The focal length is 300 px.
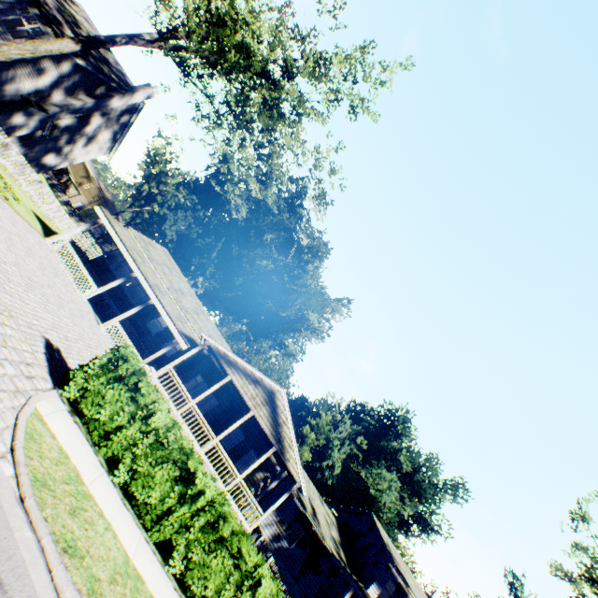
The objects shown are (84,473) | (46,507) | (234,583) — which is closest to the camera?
(46,507)

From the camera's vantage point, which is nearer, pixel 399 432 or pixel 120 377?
pixel 120 377

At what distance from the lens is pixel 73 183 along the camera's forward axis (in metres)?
58.2

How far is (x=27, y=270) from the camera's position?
10.8m

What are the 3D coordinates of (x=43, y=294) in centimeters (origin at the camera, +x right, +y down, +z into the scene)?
(-931, -15, 1089)

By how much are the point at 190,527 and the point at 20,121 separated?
2937cm

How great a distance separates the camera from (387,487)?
38.8 metres

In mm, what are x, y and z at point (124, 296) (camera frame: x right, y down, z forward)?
(-12230, -164, 20984)

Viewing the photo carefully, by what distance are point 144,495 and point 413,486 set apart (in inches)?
1983

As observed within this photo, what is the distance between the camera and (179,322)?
63.7 feet

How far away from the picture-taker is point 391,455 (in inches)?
1885

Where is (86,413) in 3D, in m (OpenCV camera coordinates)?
(-5.09, 2.74, 7.16)

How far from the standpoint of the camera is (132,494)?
7.92 meters

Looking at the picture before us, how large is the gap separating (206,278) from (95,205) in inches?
1718

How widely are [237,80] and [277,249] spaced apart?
114ft

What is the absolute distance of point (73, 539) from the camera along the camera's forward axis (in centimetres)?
464

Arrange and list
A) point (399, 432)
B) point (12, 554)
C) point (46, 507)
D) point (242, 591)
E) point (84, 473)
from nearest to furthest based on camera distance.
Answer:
point (12, 554) < point (46, 507) < point (84, 473) < point (242, 591) < point (399, 432)

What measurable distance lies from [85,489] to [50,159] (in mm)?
31691

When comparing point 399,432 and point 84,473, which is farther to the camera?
point 399,432

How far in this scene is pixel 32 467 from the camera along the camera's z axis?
473cm

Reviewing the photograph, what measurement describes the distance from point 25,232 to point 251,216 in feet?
127

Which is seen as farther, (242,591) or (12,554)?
(242,591)

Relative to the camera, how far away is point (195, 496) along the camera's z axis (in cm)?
758
